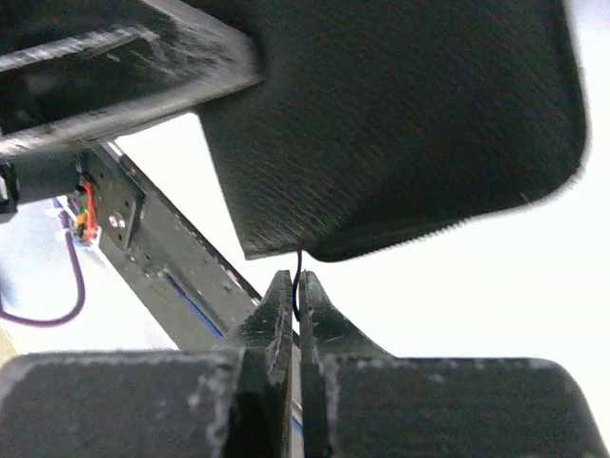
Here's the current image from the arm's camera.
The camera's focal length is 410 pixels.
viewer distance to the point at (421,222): 0.108 metres.
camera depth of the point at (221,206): 0.288 metres.
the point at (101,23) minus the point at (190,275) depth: -0.212 metres.
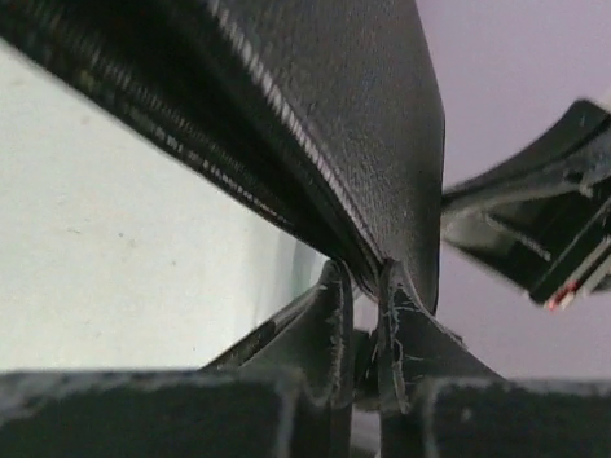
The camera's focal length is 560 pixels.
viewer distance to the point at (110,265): 0.269 metres.
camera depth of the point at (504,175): 0.261 metres.
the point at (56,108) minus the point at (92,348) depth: -0.052 metres.
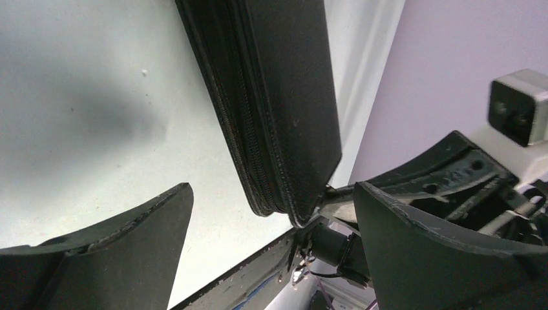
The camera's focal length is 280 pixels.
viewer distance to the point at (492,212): 0.194 metres.
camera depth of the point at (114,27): 0.117 metres.
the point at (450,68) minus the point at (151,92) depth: 0.545 metres.
